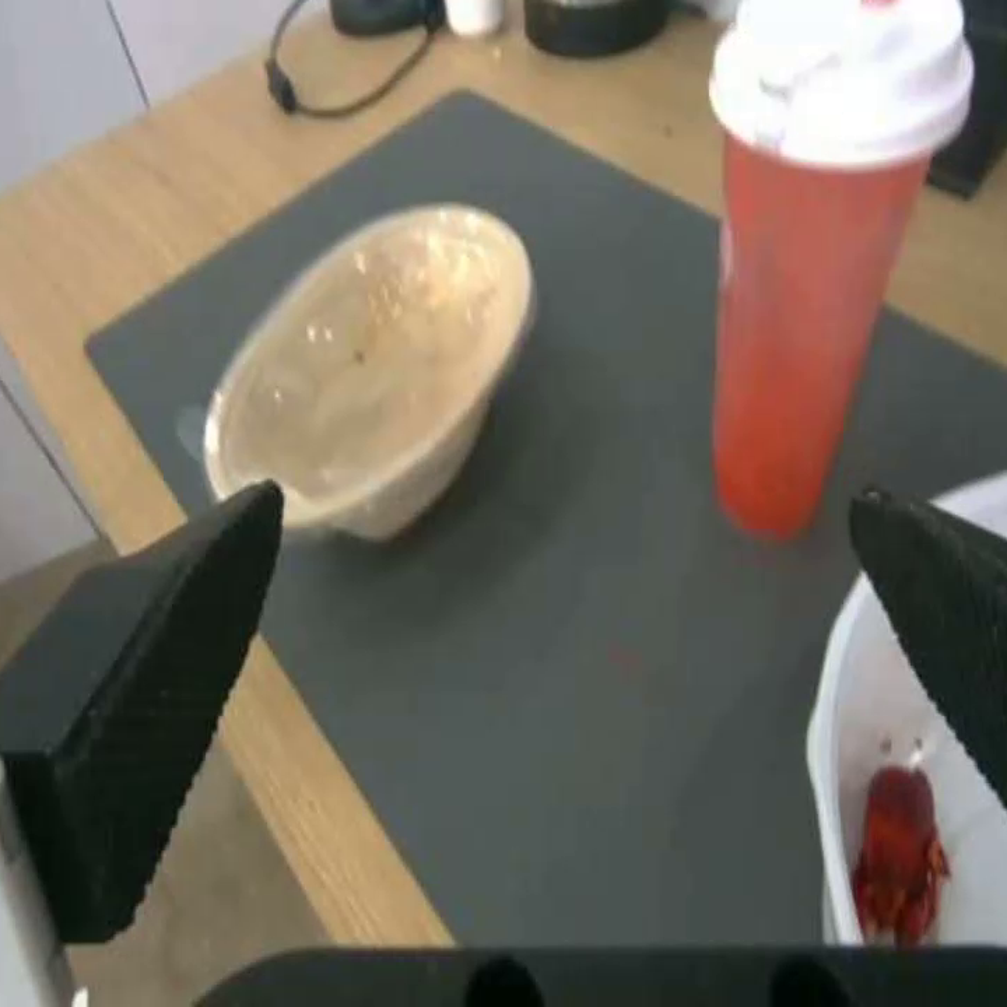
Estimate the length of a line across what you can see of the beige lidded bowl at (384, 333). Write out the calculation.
Physical size ≈ 20.5 cm
Edges: (291, 527), (448, 202)
Apparent size = √((448 − 291)² + (527 − 202)²) = 361 px
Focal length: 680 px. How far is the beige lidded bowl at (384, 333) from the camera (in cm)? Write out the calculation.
Distance = focal length × physical size / apparent size = 680 × 20.5 / 361 = 38.6 cm
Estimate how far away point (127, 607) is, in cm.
8.8
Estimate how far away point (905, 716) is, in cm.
29.9
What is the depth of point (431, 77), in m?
0.696
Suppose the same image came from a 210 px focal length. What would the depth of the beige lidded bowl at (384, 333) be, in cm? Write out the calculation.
Distance = focal length × physical size / apparent size = 210 × 20.5 / 361 = 11.9 cm
